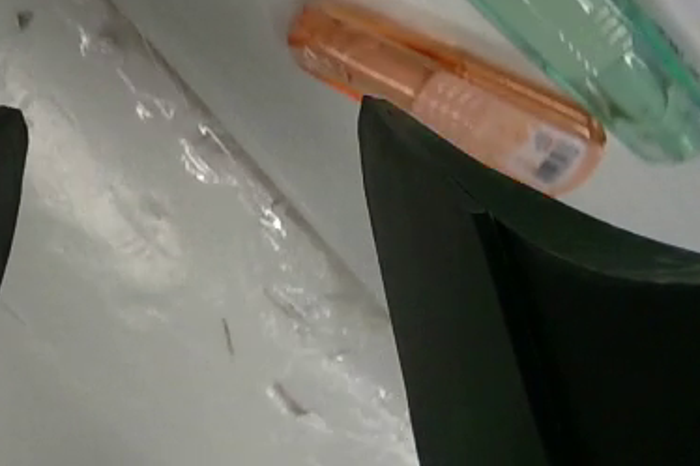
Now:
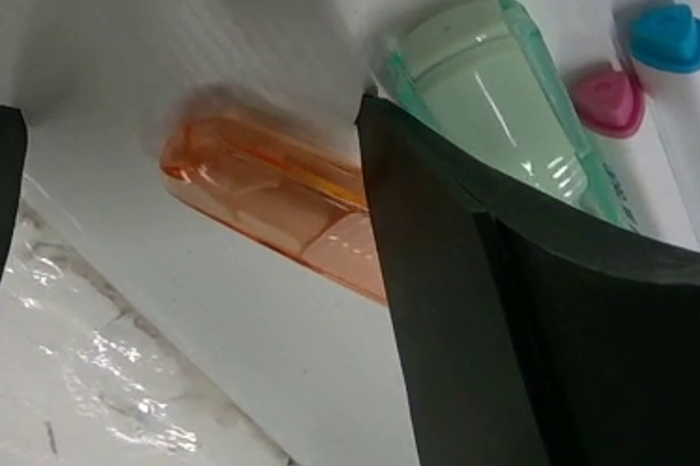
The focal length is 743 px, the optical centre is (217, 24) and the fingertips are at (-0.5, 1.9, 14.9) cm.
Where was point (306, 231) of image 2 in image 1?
[410, 83]
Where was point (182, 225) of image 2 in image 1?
[312, 99]
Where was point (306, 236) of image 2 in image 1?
[411, 87]
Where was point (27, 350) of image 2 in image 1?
[204, 239]
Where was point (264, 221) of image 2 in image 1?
[375, 81]
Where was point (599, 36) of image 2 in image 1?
out of view
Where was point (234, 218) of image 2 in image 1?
[351, 83]
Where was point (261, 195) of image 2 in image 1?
[369, 58]
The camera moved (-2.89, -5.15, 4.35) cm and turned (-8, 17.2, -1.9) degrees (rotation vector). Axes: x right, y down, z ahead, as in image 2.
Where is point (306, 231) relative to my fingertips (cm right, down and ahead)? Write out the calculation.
Match in image 1: (410, 83)
Lens distortion: small
Corrected for the turn = (410, 83) rotated by (8, -17.2, 1.9) degrees = (182, -19)
Parallax in y = -19 − 231 = -250 px
Pixels from centre = -19 − 24 = -43 px
Depth = (focal length × move down − pixels from centre × move ahead) ÷ parallax = (743 × (-5.15) − (-43) × 4.35) ÷ (-250) = (-3826.45 − (-187.05)) ÷ (-250) = -3639.4 ÷ (-250) = 14.6 cm
Right of the camera = (x − centre x) × depth ÷ focal length = (306 − 217) × 14.6 ÷ 743 = 1.7 cm
Down from the camera = (y − centre y) × depth ÷ focal length = (231 − 24) × 14.6 ÷ 743 = 4.1 cm
From the fingertips = (right, down, depth) − fingertips = (1.7, 4.1, 14.6) − (-0.5, 1.9, 14.9) = (2.2, 2.2, -0.3) cm
Is that point where the fingertips would close? maybe
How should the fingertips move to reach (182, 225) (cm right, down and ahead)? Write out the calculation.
Match in image 1: (312, 99)
Lens distortion: small
Corrected for the turn = (312, 99) rotated by (8, -17.2, 1.9) degrees = (86, -6)
Parallax in y = -6 − 225 = -231 px
Pixels from centre = -6 − 24 = -30 px
Depth = (focal length × move down − pixels from centre × move ahead) ÷ parallax = (743 × (-5.15) − (-30) × 4.35) ÷ (-231) = (-3826.45 − (-130.5)) ÷ (-231) = -3695.95 ÷ (-231) = 16.0 cm
Right of the camera = (x − centre x) × depth ÷ focal length = (182 − 217) × 16.0 ÷ 743 = -0.8 cm
Down from the camera = (y − centre y) × depth ÷ focal length = (225 − 24) × 16.0 ÷ 743 = 4.3 cm
From the fingertips = (right, down, depth) − fingertips = (-0.8, 4.3, 16.0) − (-0.5, 1.9, 14.9) = (-0.3, 2.4, 1.1) cm
Is that point where the fingertips would close? no
